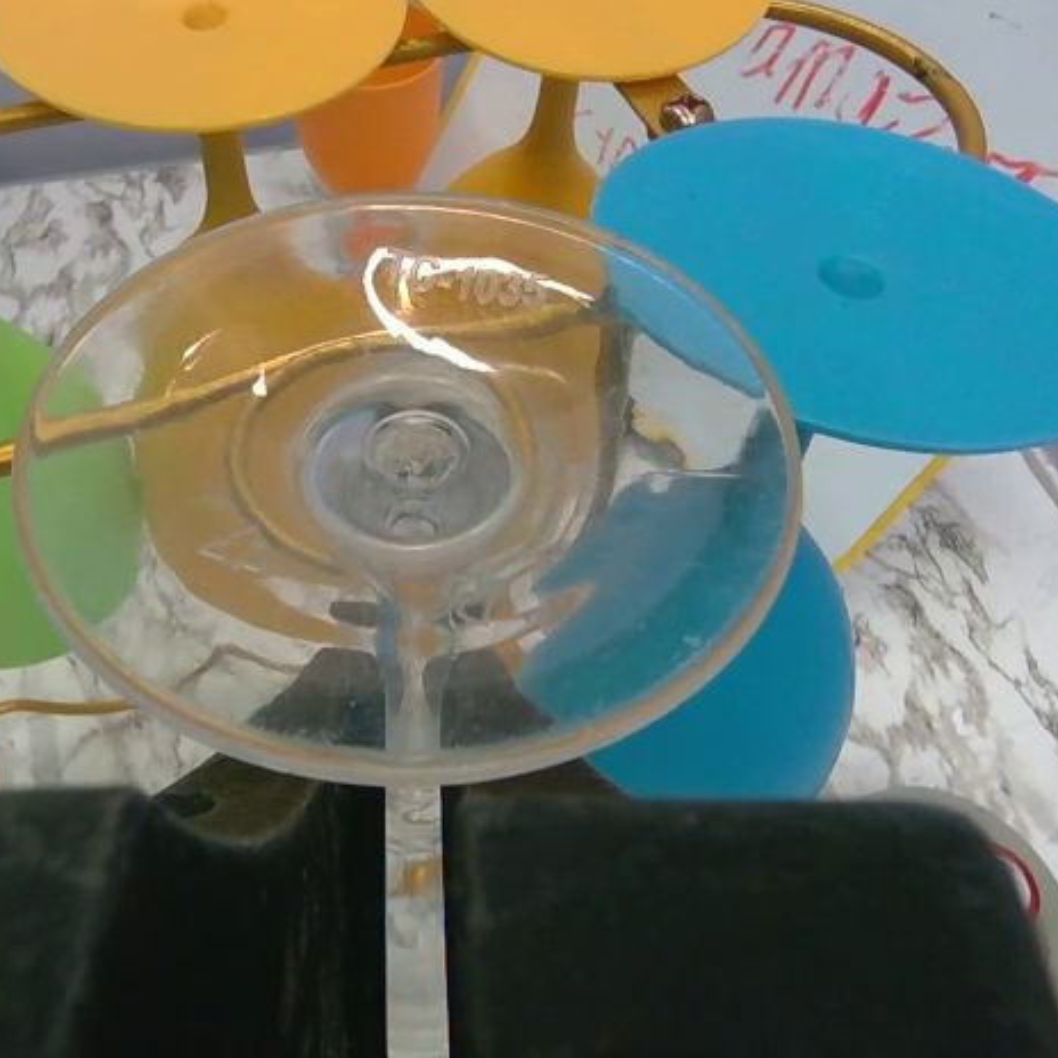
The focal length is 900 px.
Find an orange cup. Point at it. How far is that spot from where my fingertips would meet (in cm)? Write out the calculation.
Where the fingertips would meet: at (421, 634), depth: about 14.9 cm
Orange cup: at (370, 140), depth: about 47.1 cm
Ahead = object depth - fingertip depth = 47.1 - 14.9 = 32.2 cm
Right of the fingertips: about -4.0 cm
Down from the fingertips: about -21.9 cm
Total distance = sqrt(ahead^2 + right^2 + down^2) = sqrt(32.2^2 + (-4.0)^2 + (-21.9)^2) = 39.1 cm
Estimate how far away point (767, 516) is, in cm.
7.9
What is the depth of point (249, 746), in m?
0.07
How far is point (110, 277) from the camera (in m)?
0.58
